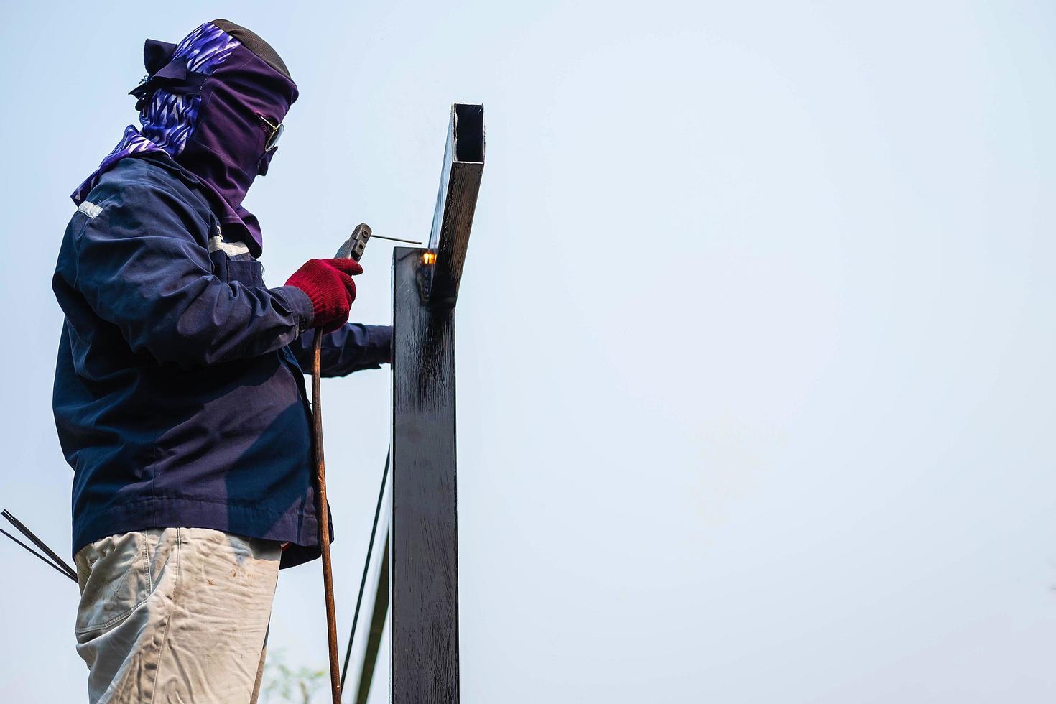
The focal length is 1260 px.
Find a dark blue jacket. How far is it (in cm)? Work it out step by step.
Location: (186, 371)
Edge pixels: (116, 164), (284, 564)
Apparent span = sqrt((284 - 116)^2 + (564 - 164)^2) = 434 px
Real span ≈ 64.7 cm
Distance from the camera = focal length * real span / apparent span = 1260 * 64.7 / 434 = 187.8 cm
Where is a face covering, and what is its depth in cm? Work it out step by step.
Location: (209, 117)
Edge pixels: (220, 20), (224, 235)
Apparent span = sqrt((224 - 220)^2 + (235 - 20)^2) = 215 px
Real span ≈ 37.0 cm
Distance from the camera = focal length * real span / apparent span = 1260 * 37.0 / 215 = 216.8 cm
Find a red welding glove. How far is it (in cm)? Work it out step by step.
Location: (328, 289)
Edge pixels: (323, 258), (332, 330)
Apparent span = sqrt((332 - 323)^2 + (330 - 258)^2) = 73 px
Real span ≈ 11.9 cm
Distance from the camera = focal length * real span / apparent span = 1260 * 11.9 / 73 = 205.4 cm
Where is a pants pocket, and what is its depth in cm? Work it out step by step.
Location: (111, 582)
Edge pixels: (85, 642), (135, 532)
Apparent span = sqrt((135 - 85)^2 + (642 - 532)^2) = 121 px
Real span ≈ 17.3 cm
Distance from the camera = focal length * real span / apparent span = 1260 * 17.3 / 121 = 180.1 cm
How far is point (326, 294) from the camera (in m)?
2.048
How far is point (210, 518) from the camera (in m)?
1.840
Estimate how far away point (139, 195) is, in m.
1.895
